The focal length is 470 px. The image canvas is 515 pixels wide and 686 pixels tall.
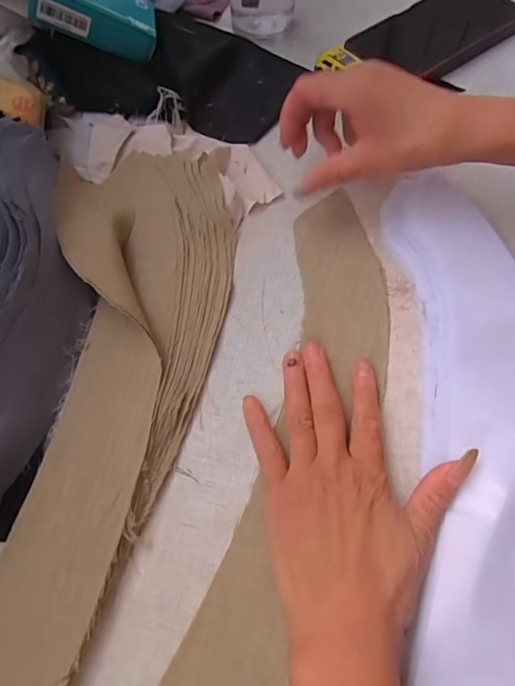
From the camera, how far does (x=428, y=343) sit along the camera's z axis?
1.025ft

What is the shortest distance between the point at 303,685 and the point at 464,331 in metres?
0.214

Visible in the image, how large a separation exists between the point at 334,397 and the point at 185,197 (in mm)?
185

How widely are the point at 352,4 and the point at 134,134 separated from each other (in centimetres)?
26.5

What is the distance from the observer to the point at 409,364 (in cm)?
31.3

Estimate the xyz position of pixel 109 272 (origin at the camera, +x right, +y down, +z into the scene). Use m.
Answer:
(-0.097, -0.046, 0.303)

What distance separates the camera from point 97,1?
0.385 meters

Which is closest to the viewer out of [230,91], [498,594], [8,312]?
[498,594]

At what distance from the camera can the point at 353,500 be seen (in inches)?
9.92

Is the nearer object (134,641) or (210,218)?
(134,641)

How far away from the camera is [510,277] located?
31.0cm

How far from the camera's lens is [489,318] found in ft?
0.986

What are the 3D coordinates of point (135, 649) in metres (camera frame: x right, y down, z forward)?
(-0.066, 0.165, 0.253)

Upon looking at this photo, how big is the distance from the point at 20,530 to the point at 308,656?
0.547 ft

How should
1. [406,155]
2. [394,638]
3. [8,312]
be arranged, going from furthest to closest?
[406,155] → [8,312] → [394,638]

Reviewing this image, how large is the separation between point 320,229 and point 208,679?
29.2 centimetres

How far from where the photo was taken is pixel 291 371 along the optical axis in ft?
0.986

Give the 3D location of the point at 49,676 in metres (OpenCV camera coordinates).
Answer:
(-0.103, 0.165, 0.233)

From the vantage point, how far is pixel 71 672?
23.5 centimetres

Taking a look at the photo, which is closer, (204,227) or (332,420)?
(332,420)

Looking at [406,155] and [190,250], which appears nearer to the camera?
[406,155]

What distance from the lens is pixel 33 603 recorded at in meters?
0.245

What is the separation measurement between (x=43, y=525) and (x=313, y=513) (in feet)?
0.494
